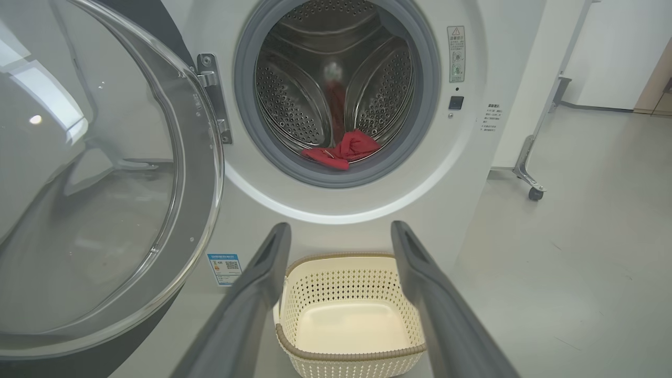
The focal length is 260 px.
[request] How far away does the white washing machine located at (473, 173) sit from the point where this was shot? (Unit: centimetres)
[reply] 44.5 cm
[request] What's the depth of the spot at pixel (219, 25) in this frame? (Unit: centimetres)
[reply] 33.4 cm
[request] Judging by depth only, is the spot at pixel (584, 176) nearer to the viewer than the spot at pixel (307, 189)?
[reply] no
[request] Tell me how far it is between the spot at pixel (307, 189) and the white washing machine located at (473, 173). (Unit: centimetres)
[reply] 29.2 cm
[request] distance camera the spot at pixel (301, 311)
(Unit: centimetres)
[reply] 53.6 cm
